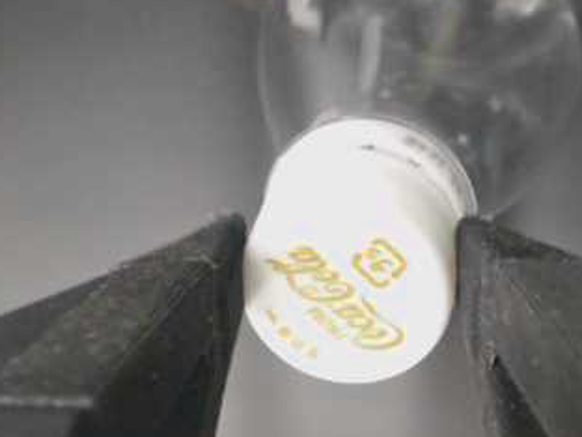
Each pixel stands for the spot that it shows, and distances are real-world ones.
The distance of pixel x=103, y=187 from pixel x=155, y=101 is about 4 centimeters.
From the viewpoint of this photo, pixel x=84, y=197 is 39 centimeters away.
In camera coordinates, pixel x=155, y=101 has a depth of 37 centimeters.
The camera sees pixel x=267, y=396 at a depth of 39 centimeters.
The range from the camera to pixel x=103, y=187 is 38 centimeters.
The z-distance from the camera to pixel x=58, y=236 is 39 centimeters.
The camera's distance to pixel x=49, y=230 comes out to 39 centimeters.
